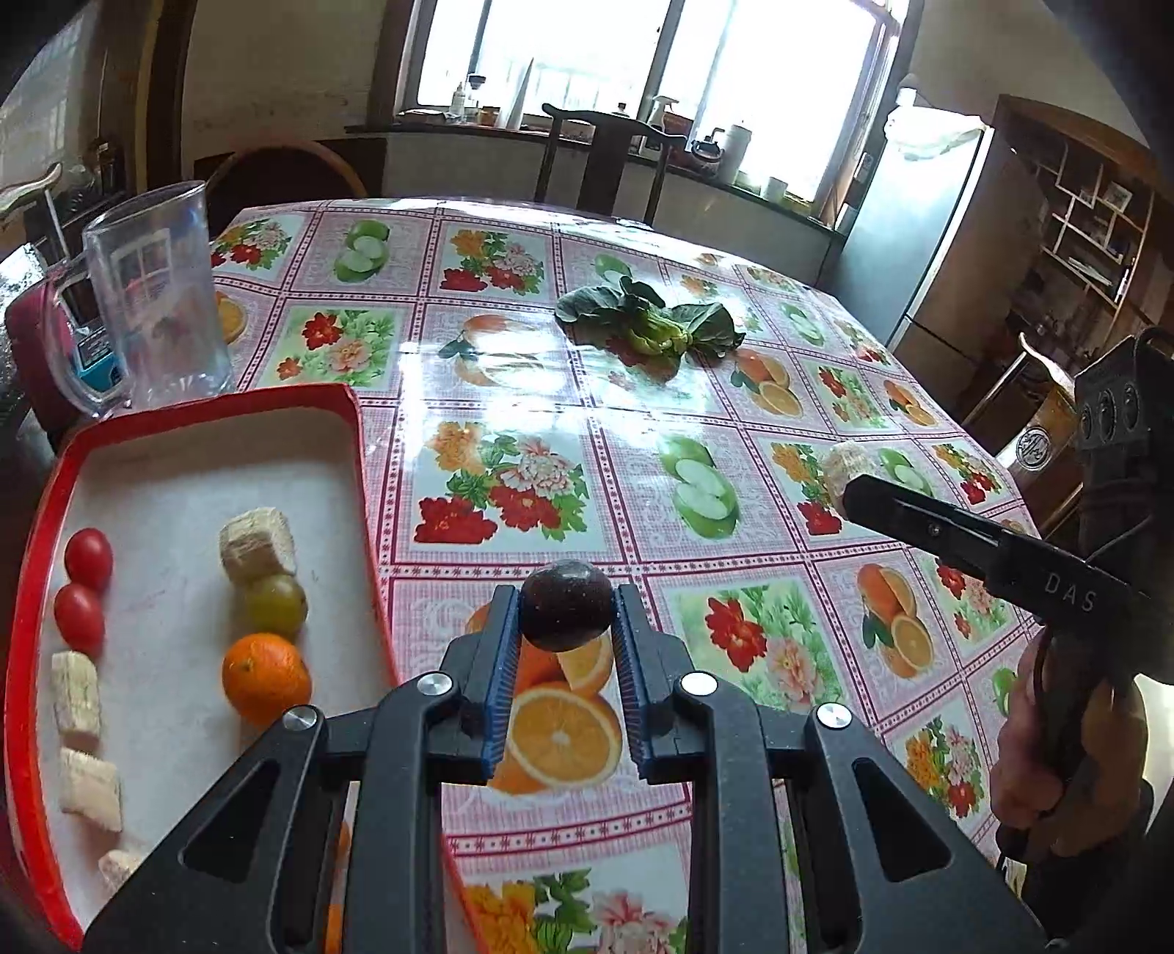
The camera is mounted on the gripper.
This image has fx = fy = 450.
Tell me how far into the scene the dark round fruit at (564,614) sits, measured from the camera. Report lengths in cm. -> 11.1 centimeters
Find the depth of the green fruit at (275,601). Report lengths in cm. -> 14.9 centimeters
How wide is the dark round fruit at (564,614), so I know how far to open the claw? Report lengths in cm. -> 2.4 centimeters
